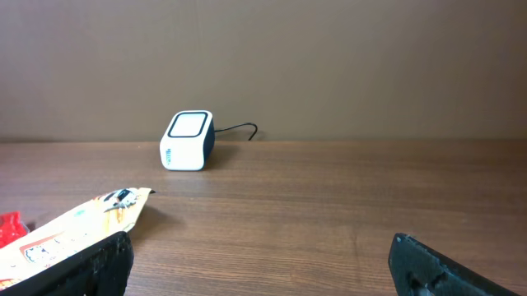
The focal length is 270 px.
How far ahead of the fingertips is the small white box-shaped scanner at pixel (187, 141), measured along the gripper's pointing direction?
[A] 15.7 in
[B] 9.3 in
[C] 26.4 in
[A] 15.7 in
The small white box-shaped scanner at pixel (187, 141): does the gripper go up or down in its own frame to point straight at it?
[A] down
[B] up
[A] down
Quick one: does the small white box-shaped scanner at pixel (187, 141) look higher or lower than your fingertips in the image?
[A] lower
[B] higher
[B] higher
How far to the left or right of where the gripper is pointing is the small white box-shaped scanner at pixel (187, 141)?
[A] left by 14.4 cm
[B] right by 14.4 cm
[A] left by 14.4 cm
